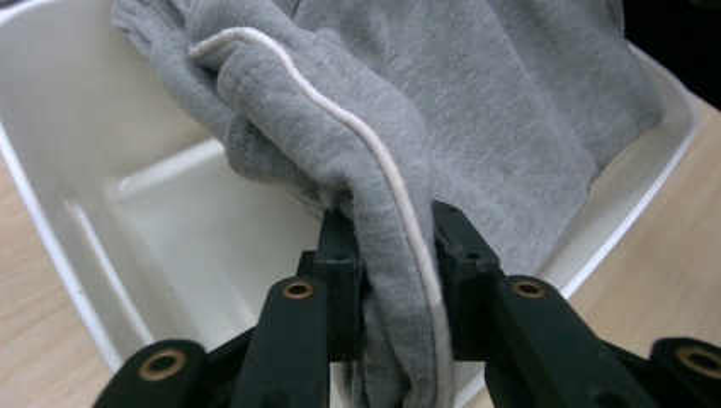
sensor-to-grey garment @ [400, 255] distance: 7.1 cm
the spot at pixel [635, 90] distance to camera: 19.6 cm
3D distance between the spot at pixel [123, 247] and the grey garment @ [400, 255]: 17.7 cm
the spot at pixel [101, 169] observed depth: 19.5 cm
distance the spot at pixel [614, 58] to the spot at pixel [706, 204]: 19.5 cm
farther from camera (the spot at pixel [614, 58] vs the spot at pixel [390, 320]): the spot at pixel [614, 58]
